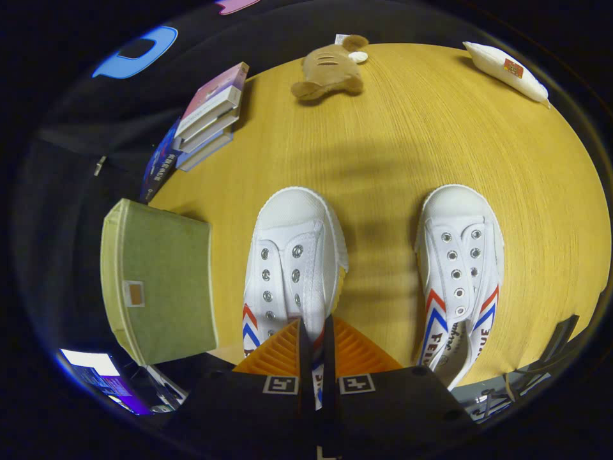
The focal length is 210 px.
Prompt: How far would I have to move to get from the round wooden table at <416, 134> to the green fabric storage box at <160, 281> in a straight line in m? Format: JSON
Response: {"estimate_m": 0.420}

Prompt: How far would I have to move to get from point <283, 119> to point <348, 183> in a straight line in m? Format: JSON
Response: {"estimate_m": 0.207}

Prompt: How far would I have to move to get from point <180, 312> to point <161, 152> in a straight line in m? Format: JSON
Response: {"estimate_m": 0.471}

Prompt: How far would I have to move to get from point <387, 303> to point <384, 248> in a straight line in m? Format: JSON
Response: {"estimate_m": 0.070}

